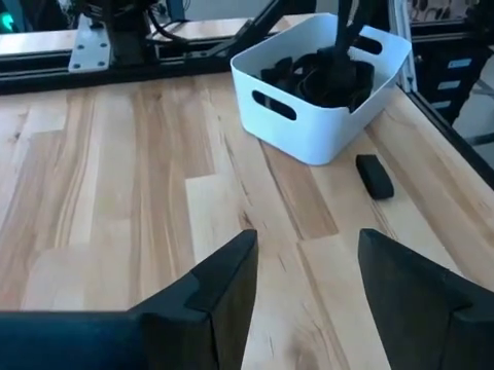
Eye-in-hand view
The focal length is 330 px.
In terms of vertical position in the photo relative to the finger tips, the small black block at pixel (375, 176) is further up.
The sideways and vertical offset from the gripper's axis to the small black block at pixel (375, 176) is 8.5 centimetres right and 5.1 centimetres down.
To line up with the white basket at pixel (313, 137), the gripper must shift right.
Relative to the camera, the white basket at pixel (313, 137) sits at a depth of 33.3 centimetres.
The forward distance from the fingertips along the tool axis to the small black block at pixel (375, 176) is 23.1 centimetres.
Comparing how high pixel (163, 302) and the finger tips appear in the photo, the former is lower.
